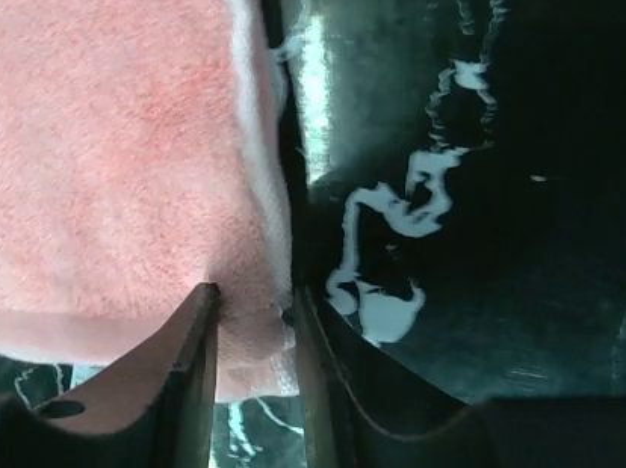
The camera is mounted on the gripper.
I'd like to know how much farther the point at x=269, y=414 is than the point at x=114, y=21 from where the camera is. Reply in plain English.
4 cm farther.
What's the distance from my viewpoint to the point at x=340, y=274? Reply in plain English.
15 cm, roughly.
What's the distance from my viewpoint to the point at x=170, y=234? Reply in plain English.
I'd estimate 15 cm.
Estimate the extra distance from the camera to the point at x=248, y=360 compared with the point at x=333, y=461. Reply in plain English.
by 8 cm
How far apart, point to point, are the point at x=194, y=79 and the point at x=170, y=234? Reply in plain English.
I get 4 cm.
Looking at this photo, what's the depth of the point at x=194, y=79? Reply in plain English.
Its depth is about 13 cm.
